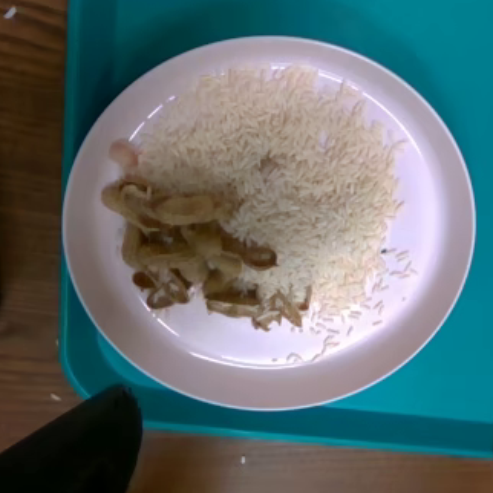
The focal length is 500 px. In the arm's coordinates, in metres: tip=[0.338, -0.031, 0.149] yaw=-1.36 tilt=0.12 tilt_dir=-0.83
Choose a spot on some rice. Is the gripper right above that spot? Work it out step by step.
Rice: at (262, 137)
Going straight down, the gripper lands at: (285, 194)
Gap right in the image ≈ -0.009 m
Gap up in the image ≈ 0.024 m
Image right, in the arm's axes = (cos(yaw), sin(yaw)) = (cos(-1.36), sin(-1.36)) = (0.209, -0.978)
Image up, in the arm's axes = (-sin(yaw), cos(yaw)) = (0.978, 0.209)
Move = gap right × image right + gap up × image up = -0.009 × (0.209, -0.978) + 0.024 × (0.978, 0.209) = (0.022, 0.014) m
New position = tip + move = (0.338, -0.031) + (0.022, 0.014) = (0.360, -0.017) m
Distance to move = √(0.022² + 0.014²) = 0.026 m
Lined up (within 0.02 m)? 0.026 ≥ 0.02, so no
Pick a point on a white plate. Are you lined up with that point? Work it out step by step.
White plate: at (228, 363)
Going straight down, the gripper lands at: (285, 194)
Gap right in the image ≈ -0.031 m
Gap up in the image ≈ -0.098 m
Image right, in the arm's axes = (cos(yaw), sin(yaw)) = (cos(-1.36), sin(-1.36)) = (0.209, -0.978)
Image up, in the arm's axes = (-sin(yaw), cos(yaw)) = (0.978, 0.209)
Move = gap right × image right + gap up × image up = -0.031 × (0.209, -0.978) + (-0.098) × (0.978, 0.209) = (-0.102, 0.010) m
New position = tip + move = (0.338, -0.031) + (-0.102, 0.010) = (0.236, -0.021) m
Distance to move = √((-0.102)² + 0.010²) = 0.102 m
Lined up (within 0.02 m)? 0.102 ≥ 0.02, so no
